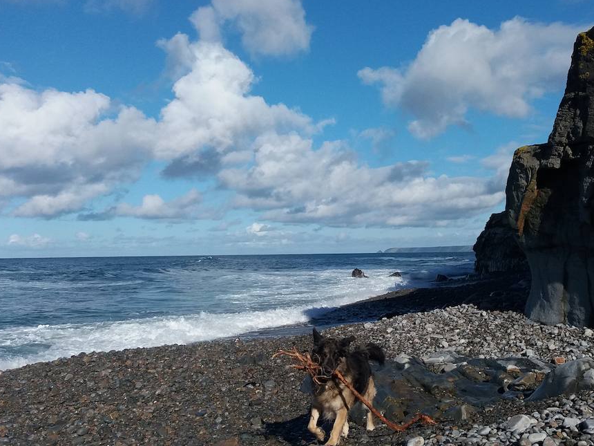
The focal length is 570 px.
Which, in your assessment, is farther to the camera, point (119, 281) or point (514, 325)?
point (119, 281)

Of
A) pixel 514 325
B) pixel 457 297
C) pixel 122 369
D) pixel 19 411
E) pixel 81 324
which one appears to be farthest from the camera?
pixel 457 297

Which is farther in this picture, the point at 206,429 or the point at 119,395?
the point at 119,395

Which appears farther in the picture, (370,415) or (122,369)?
(122,369)

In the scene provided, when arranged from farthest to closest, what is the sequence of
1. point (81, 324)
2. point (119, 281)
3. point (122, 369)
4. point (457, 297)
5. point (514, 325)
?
point (119, 281)
point (457, 297)
point (81, 324)
point (514, 325)
point (122, 369)

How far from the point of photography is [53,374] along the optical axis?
52.0 ft

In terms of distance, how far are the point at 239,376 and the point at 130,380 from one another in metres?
2.71

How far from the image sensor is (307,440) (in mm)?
9447

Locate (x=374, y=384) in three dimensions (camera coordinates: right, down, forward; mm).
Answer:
(1352, 2833, 9801)

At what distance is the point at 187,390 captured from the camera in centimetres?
1344

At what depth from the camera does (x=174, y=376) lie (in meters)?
14.7

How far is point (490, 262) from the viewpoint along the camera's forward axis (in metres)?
53.4

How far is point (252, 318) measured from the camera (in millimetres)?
28480

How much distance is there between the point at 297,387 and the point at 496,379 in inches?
180

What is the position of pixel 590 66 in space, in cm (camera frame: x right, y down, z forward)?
(921, -487, 1760)

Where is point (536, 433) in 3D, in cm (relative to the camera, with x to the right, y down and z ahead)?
(293, 257, 666)

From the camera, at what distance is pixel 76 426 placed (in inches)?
453

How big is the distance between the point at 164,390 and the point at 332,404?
611 cm

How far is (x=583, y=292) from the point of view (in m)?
17.7

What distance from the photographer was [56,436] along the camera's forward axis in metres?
11.1

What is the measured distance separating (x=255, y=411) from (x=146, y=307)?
2461 centimetres

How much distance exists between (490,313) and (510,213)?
3732mm

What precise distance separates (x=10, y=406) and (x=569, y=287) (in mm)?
16321
